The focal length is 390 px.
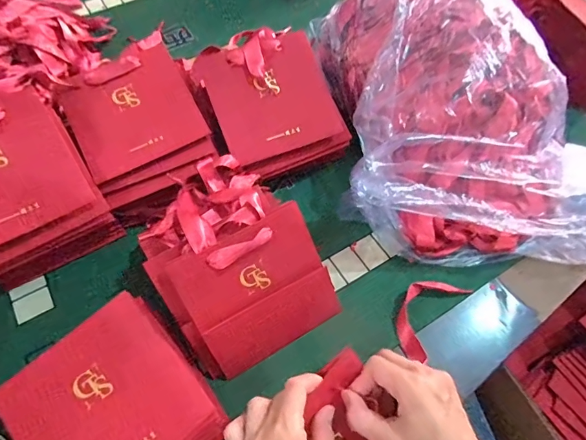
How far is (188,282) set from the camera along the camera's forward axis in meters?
0.37

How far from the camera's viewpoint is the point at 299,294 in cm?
41.2

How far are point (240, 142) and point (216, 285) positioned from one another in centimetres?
18.0

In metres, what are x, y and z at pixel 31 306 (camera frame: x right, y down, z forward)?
(-0.292, 0.096, 0.439)

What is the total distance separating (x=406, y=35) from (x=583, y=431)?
621mm

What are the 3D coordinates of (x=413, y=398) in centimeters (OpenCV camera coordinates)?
(9.5, 14.1, 31.0)

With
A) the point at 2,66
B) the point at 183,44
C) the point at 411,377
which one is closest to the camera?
the point at 411,377

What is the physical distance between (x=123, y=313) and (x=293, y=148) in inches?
10.24

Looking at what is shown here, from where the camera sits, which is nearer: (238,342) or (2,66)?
(238,342)

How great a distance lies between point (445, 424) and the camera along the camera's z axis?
0.30 m

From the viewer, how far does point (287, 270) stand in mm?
401

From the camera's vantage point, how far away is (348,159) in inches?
21.07

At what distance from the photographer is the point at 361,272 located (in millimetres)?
459

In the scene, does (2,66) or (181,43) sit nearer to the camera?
(2,66)

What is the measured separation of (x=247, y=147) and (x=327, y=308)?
20.9 cm

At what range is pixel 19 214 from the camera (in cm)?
40.4

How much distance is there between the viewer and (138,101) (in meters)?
0.47

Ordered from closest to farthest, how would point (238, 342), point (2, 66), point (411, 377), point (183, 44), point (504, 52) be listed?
point (411, 377) → point (238, 342) → point (504, 52) → point (2, 66) → point (183, 44)

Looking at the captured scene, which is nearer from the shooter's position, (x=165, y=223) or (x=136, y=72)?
(x=165, y=223)

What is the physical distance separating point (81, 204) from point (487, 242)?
1.514ft

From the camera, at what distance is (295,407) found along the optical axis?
0.31 m

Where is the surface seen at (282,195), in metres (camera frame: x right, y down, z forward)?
(-0.013, -0.033, 0.527)

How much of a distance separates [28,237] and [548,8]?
721mm
